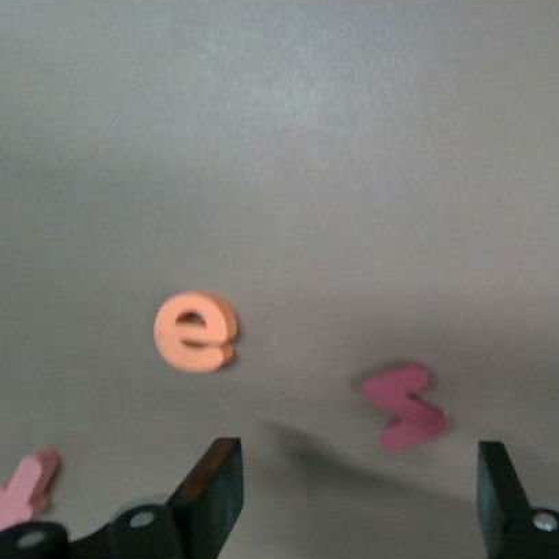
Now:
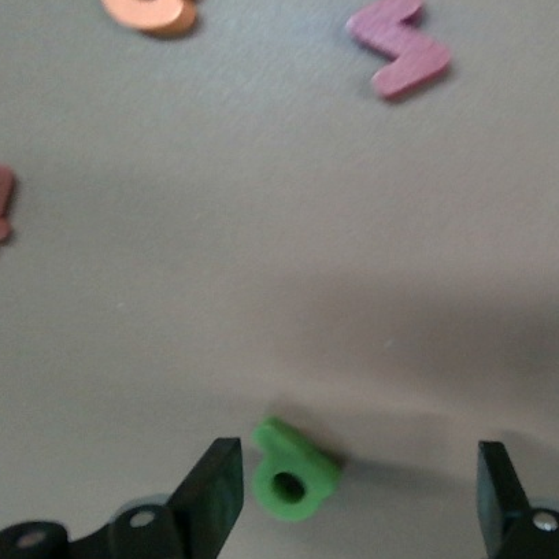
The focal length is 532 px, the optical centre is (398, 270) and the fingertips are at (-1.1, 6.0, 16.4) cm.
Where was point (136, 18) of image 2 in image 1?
[184, 362]
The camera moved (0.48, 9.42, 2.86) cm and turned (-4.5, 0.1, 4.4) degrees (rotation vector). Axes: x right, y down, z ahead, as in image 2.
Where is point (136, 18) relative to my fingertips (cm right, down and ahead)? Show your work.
In image 1: (184, 362)
Lens distortion: small
Without the rotation = (184, 362) rotated by (4.5, -0.1, -4.4) degrees = (191, 335)
Parallax in y = 335 − 18 = 317 px
Pixels from centre = 335 − 270 = 65 px
Depth = (focal length × move down − pixels from centre × move ahead) / parallax = (532 × 9.42 − 65 × 2.86) / 317 = (5011.44 − 185.9) / 317 = 4825.54 / 317 = 15.2 cm
Right of the camera ≈ -7.6 cm
Down from the camera ≈ -7.3 cm
From the fingertips = (right, down, depth) − fingertips = (-7.6, -7.3, 15.2) − (-1.1, 6.0, 16.4) = (-6.5, -13.3, -1.2) cm
Between the fingers? no
